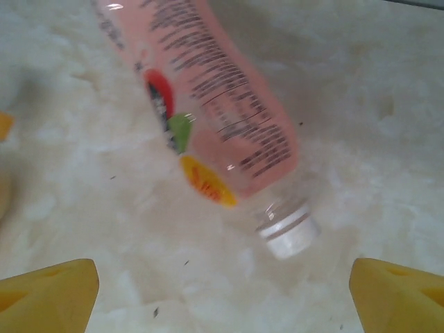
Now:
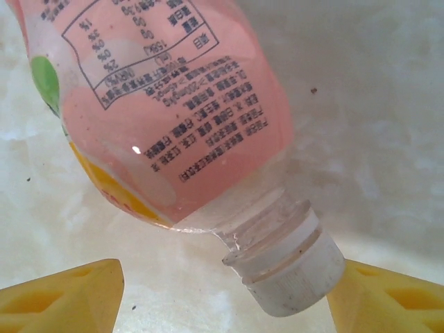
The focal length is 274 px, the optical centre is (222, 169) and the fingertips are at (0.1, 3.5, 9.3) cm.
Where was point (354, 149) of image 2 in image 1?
[325, 158]
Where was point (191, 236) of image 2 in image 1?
[233, 214]
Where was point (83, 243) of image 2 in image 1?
[151, 220]
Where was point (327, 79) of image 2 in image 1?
[309, 118]
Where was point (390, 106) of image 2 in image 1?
[344, 133]
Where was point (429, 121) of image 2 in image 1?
[366, 142]
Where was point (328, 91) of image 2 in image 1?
[309, 124]
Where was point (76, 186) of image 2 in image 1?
[148, 182]
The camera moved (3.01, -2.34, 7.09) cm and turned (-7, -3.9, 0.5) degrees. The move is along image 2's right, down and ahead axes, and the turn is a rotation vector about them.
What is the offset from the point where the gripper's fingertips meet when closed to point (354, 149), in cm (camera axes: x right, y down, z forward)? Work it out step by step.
Match in image 1: (325, 158)
Lens distortion: small
Corrected for the turn = (325, 158) rotated by (7, 3.9, -0.5) degrees = (348, 122)
Disparity in y = 122 − 149 = -27 px
Pixels from centre = 122 − 169 = -47 px
Depth = (focal length × move down − pixels from centre × move ahead) / disparity = (274 × (-2.34) − (-47) × 7.09) / (-27) = (-641.16 − (-333.23)) / (-27) = -307.93 / (-27) = 11.4 cm
Right of the camera = (x − centre x) × depth / focal length = (354 − 222) × 11.4 / 274 = 5.5 cm
Down from the camera = (y − centre y) × depth / focal length = (149 − 169) × 11.4 / 274 = -0.8 cm
From the fingertips = (right, down, depth) − fingertips = (5.5, -0.8, 11.4) − (0.1, 3.5, 9.3) = (5.4, -4.3, 2.1) cm
If I closed now, would that point be between the fingertips? no
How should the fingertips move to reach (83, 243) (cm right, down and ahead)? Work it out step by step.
Match in image 1: (151, 220)
Lens distortion: small
Corrected for the turn = (151, 220) rotated by (7, 3.9, -0.5) degrees = (172, 186)
Disparity in x = 172 − 83 = 89 px
Pixels from centre = 172 − 222 = -50 px
Depth = (focal length × move right − pixels from centre × move ahead) / disparity = (274 × 3.01 − (-50) × 7.09) / 89 = (824.74 − (-354.5)) / 89 = 1179.24 / 89 = 13.2 cm
Right of the camera = (x − centre x) × depth / focal length = (83 − 222) × 13.2 / 274 = -6.7 cm
Down from the camera = (y − centre y) × depth / focal length = (243 − 169) × 13.2 / 274 = 3.6 cm
From the fingertips = (right, down, depth) − fingertips = (-6.7, 3.6, 13.2) − (0.1, 3.5, 9.3) = (-6.8, 0.1, 3.9) cm
If I closed now, would that point be between the fingertips? no
